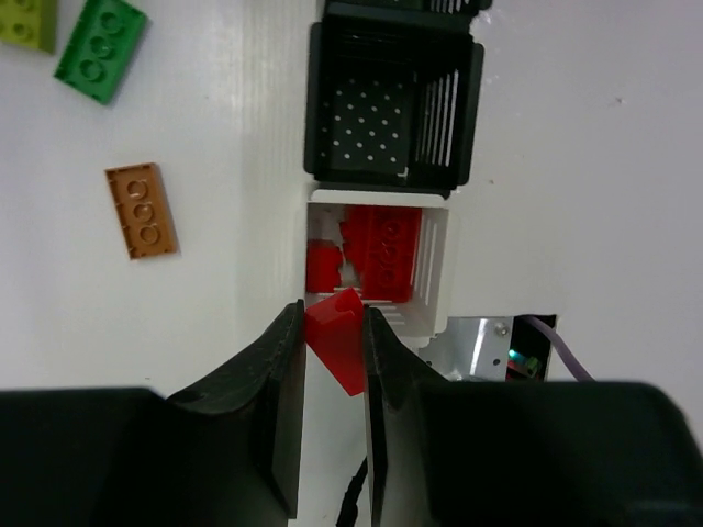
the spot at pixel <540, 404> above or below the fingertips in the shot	below
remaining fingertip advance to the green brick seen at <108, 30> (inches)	8.0
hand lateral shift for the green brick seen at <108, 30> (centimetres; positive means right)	-14.7
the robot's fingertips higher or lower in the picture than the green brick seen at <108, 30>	lower
